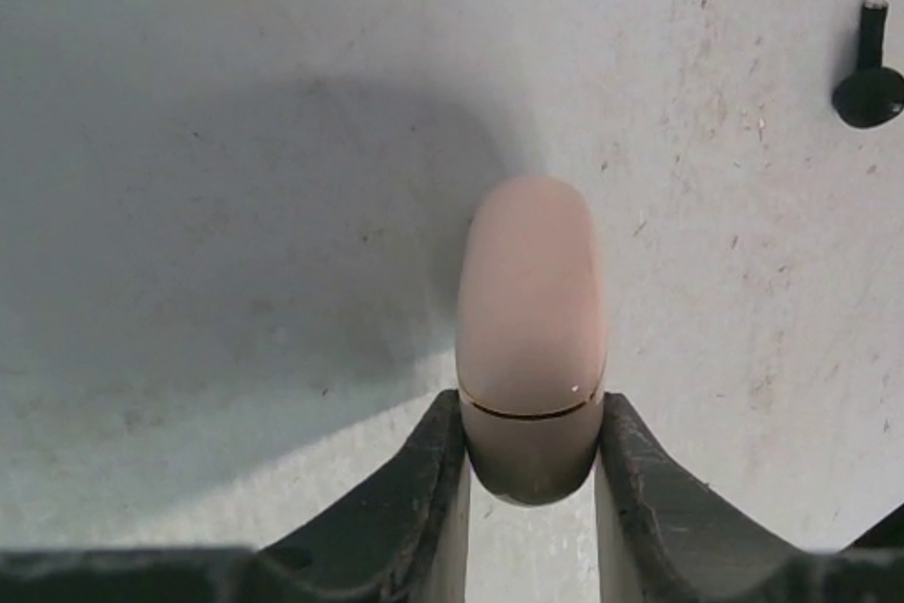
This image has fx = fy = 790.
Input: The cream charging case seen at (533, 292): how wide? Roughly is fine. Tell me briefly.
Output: Maybe 21 mm.
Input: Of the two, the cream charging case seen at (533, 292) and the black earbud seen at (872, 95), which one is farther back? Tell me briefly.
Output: The black earbud, I'd say.
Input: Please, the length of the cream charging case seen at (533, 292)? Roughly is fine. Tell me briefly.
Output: 52 mm.
